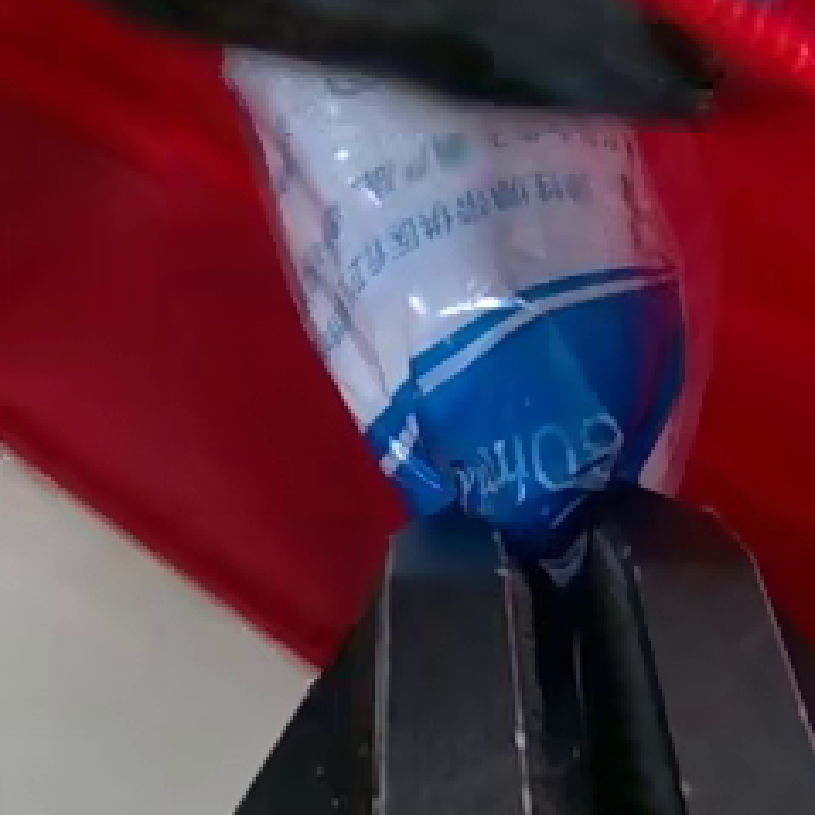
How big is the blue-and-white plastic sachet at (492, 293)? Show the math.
Actual size ≈ 2.9 cm
Opposite edges: (431, 97), (566, 527)
Size in pixels = sqrt((566 - 431)^2 + (527 - 97)^2) = 451 px
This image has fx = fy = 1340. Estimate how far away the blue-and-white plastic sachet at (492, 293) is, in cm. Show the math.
Depth = focal length * actual size / size in pixels = 1340 * 2.9 / 451 = 8.6 cm
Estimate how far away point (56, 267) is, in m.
0.157
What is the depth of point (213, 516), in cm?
14.1
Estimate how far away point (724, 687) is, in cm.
6.8
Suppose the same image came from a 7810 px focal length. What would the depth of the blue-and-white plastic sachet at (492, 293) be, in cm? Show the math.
Depth = focal length * actual size / size in pixels = 7810 * 2.9 / 451 = 50.2 cm
